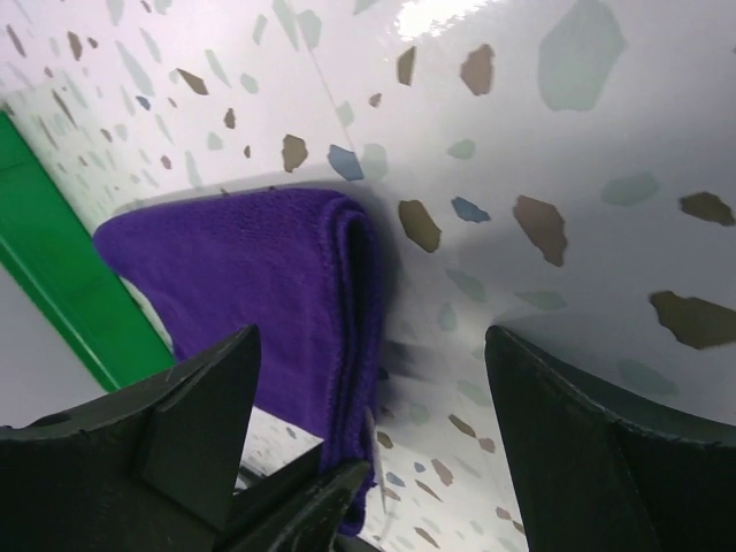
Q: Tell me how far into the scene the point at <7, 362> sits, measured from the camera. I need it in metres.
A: roughly 0.592 metres
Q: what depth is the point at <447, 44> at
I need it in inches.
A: roughly 4.1 inches
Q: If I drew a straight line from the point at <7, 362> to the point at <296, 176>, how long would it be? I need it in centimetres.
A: roughly 64.0 centimetres
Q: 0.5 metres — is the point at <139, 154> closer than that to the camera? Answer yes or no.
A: yes
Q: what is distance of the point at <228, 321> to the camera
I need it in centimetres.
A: roughly 27.1 centimetres
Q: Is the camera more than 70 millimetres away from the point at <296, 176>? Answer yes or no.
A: yes
